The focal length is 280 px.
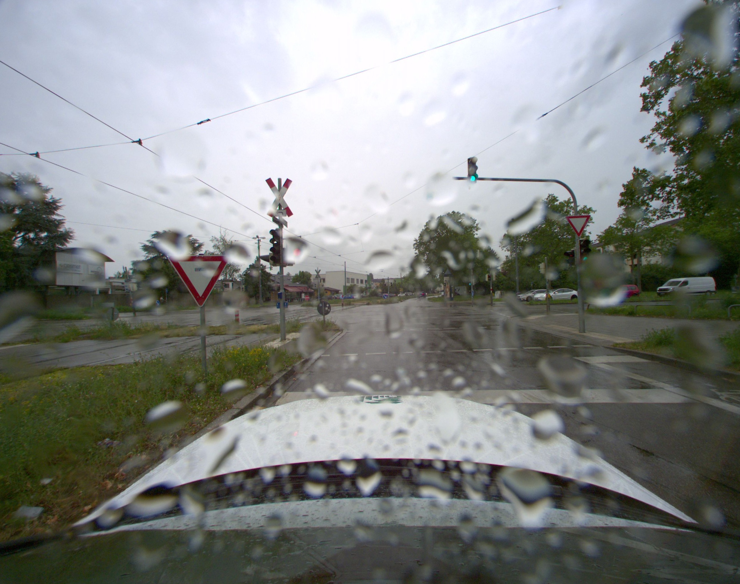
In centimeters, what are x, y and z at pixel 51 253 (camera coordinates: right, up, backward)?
(-4359, 492, -3725)

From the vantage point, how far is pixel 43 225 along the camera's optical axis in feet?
117

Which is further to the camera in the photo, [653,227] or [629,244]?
[629,244]

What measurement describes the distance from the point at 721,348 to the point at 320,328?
10.6 meters

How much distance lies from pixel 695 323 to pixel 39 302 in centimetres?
6511

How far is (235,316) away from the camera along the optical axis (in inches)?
545

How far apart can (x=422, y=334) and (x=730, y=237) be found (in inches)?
2245

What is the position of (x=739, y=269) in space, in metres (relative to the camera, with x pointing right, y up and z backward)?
(54.51, 3.14, -41.41)

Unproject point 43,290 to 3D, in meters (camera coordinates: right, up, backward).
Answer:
(-46.73, 0.01, -38.99)

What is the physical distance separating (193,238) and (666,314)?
266ft

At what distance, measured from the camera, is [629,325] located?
9.97 m

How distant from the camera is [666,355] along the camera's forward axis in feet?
18.9

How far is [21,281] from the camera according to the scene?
3513 centimetres

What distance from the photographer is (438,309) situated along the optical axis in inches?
814

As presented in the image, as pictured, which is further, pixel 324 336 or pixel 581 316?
pixel 581 316

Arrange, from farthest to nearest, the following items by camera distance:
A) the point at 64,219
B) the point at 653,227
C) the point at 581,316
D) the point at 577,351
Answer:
the point at 64,219
the point at 653,227
the point at 581,316
the point at 577,351

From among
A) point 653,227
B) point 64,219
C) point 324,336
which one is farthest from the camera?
point 64,219

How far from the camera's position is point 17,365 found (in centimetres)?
582

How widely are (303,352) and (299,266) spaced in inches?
145

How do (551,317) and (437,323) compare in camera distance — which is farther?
(551,317)

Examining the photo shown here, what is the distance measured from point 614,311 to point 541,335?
774 cm

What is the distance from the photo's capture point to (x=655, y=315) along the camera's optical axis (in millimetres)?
11841

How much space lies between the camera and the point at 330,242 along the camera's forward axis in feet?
31.0
